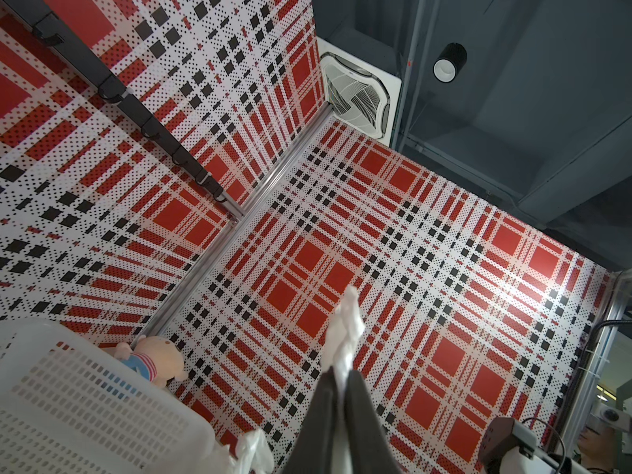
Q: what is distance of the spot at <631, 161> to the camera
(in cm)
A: approx. 165.0 cm
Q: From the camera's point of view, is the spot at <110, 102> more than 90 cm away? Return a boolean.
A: false
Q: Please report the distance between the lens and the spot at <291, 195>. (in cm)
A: approx. 91.1 cm
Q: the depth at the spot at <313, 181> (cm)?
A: approx. 91.5 cm
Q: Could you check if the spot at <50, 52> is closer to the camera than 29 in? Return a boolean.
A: true
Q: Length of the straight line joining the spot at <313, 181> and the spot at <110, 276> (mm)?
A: approx. 591 mm
